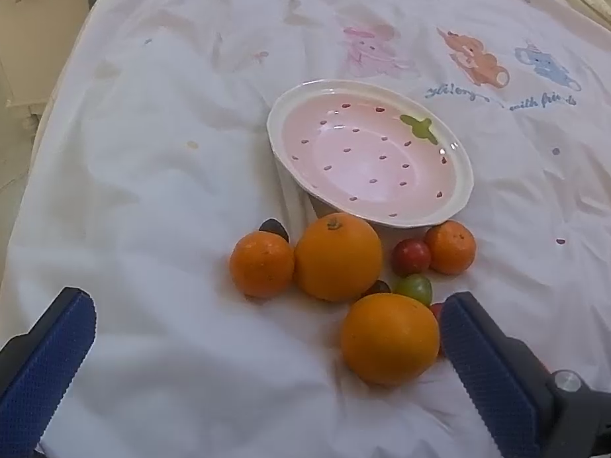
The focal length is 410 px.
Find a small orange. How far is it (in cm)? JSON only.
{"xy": [261, 258], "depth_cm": 25.4}
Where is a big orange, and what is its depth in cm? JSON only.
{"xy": [338, 252], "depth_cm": 25.7}
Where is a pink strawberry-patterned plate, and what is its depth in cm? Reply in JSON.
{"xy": [361, 147], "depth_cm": 39.8}
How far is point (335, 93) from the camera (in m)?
0.425
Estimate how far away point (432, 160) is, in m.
0.390
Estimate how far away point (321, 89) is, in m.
0.422
